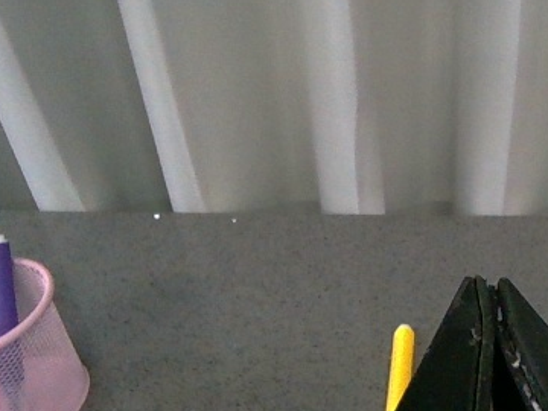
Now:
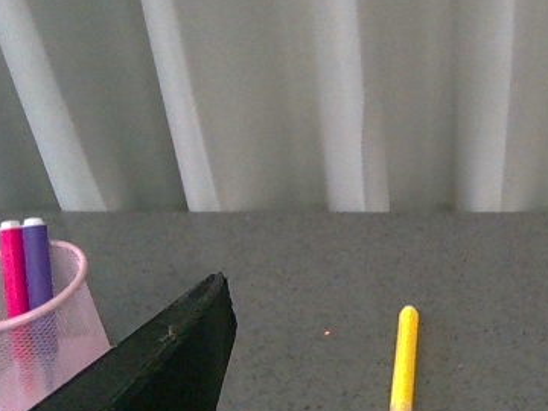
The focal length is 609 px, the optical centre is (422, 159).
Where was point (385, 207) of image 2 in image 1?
[381, 209]
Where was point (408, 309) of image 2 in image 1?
[403, 328]
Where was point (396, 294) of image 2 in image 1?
[391, 309]
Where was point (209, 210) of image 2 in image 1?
[194, 211]
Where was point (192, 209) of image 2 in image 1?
[176, 209]
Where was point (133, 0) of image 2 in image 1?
out of view
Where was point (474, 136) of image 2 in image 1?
[475, 136]
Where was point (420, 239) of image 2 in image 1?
[417, 246]
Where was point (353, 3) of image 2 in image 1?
out of view
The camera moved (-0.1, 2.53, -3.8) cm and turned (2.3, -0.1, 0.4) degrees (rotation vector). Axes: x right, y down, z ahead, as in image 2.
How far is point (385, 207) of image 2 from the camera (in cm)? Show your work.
In image 1: (381, 209)
Lens distortion: small
Corrected for the turn = (381, 209) rotated by (-2.3, 0.1, -0.4) degrees = (382, 234)
Shift in y = 234 − 207 = 27 px
Pixels from centre = 234 − 159 = 75 px
Depth = (focal length × move down − pixels from centre × move ahead) / shift = (609 × 2.53 − 75 × (-3.8)) / 27 = (1540.77 − (-285)) / 27 = 1825.77 / 27 = 67.6 cm
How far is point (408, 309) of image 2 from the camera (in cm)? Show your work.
In image 1: (403, 328)
Lens distortion: small
Corrected for the turn = (403, 328) rotated by (-2.3, 0.1, -0.4) degrees = (405, 355)
Shift in y = 355 − 309 = 46 px
Pixels from centre = 355 − 159 = 196 px
Depth = (focal length × move down − pixels from centre × move ahead) / shift = (609 × 2.53 − 196 × (-3.8)) / 46 = (1540.77 − (-744.8)) / 46 = 2285.57 / 46 = 49.7 cm
